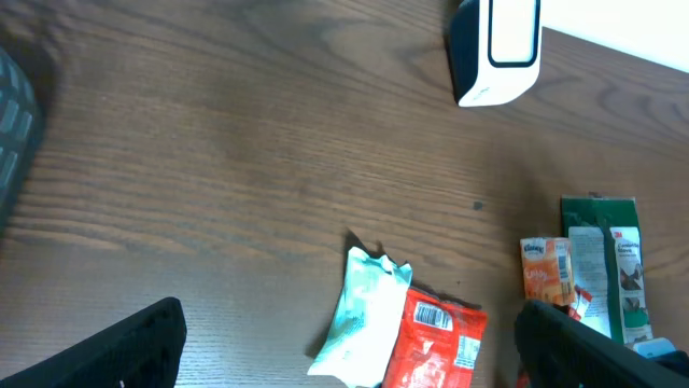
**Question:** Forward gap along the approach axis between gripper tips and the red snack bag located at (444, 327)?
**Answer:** 19.5 centimetres

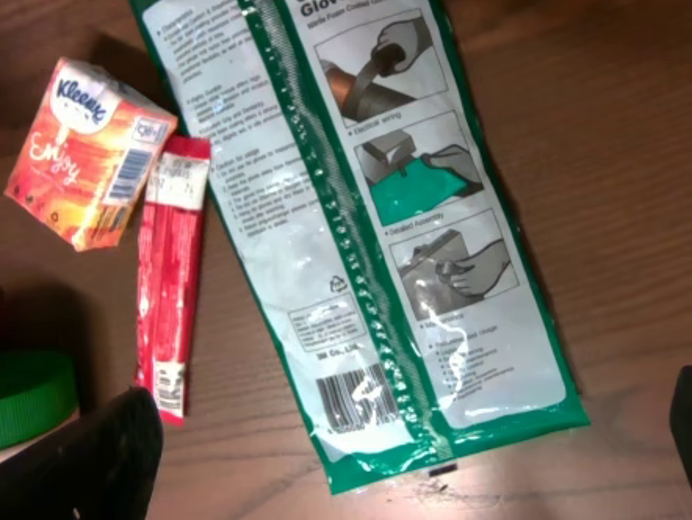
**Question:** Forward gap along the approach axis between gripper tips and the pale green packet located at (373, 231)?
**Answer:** 14.4 centimetres

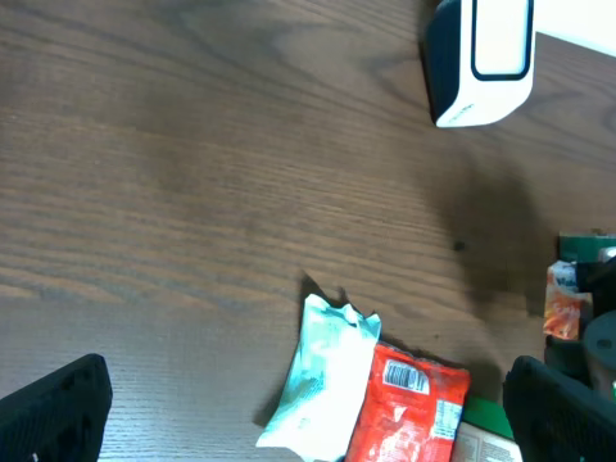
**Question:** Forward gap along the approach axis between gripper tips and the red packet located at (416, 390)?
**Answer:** 19.4 centimetres

